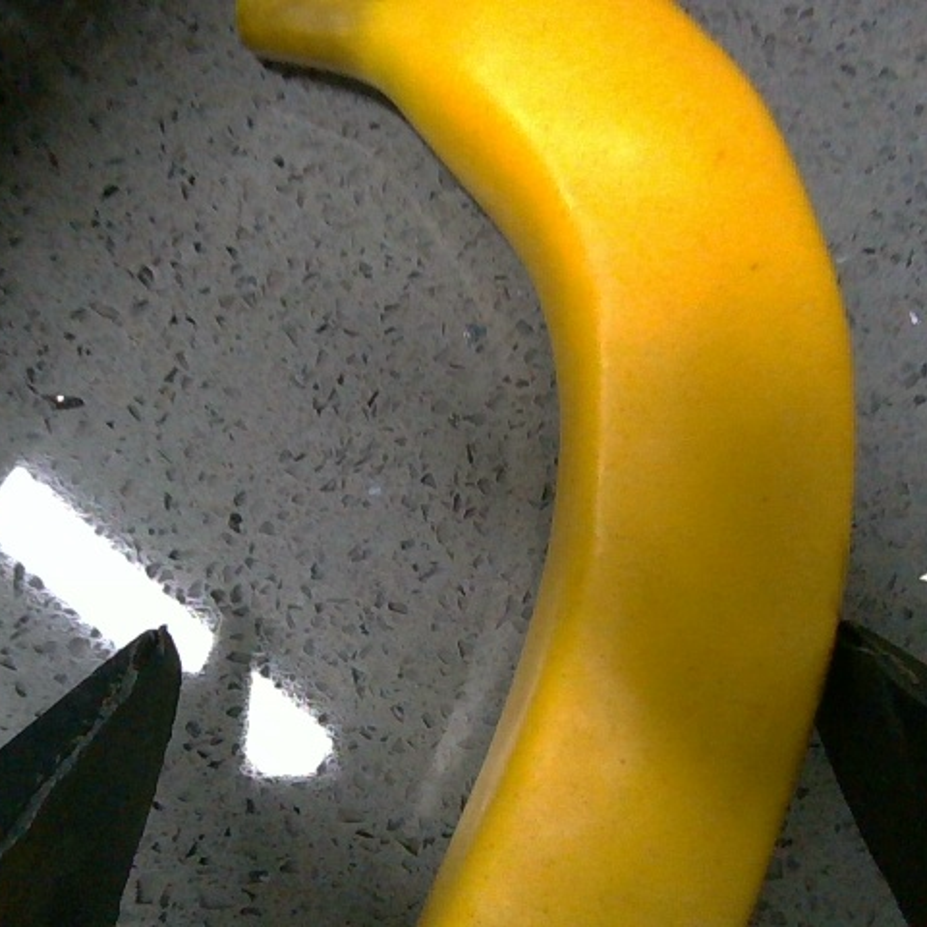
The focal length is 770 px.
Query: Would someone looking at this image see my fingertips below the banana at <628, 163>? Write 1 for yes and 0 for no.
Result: 1.
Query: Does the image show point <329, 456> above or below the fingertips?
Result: Above.
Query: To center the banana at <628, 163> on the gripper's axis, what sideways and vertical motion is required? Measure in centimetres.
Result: Right by 2.1 cm, up by 5.5 cm.
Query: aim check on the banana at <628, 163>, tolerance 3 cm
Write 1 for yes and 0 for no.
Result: 0
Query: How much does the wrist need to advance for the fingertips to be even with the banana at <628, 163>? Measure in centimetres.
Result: 3.0 cm.
